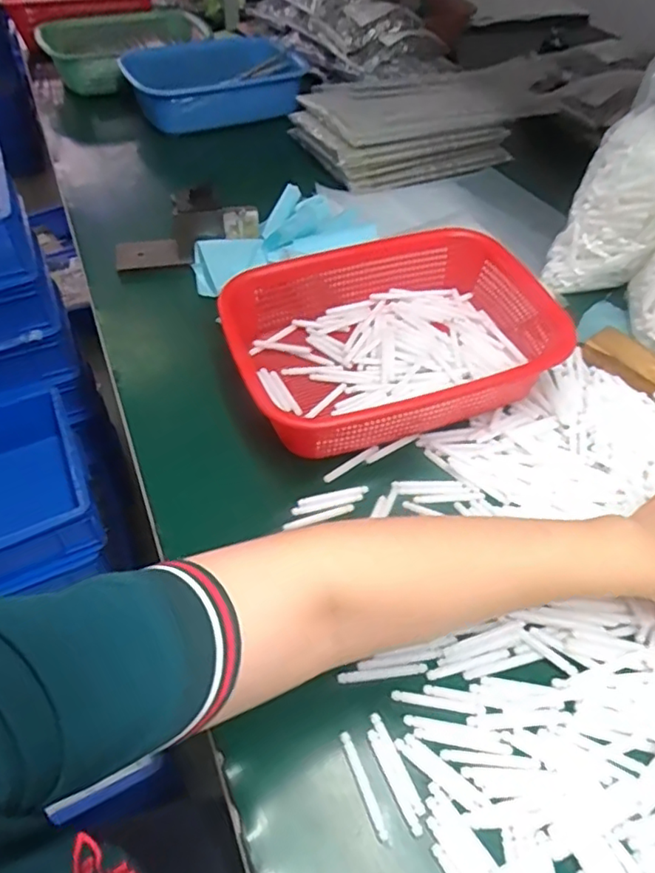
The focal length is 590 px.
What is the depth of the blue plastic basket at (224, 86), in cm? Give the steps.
Edge pixels: (134, 95), (308, 69)
Physical size ≈ 30.3 cm
Size in pixels = √((308 - 134)² + (95 - 69)²) = 176 px
Depth = focal length × physical size / size in pixels = 590 × 30.3 / 176 = 101.6 cm
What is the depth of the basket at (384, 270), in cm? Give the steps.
Edge pixels: (241, 380), (557, 301)
Physical size ≈ 30.7 cm
Size in pixels = √((557 - 241)² + (380 - 301)²) = 326 px
Depth = focal length × physical size / size in pixels = 590 × 30.7 / 326 = 55.6 cm
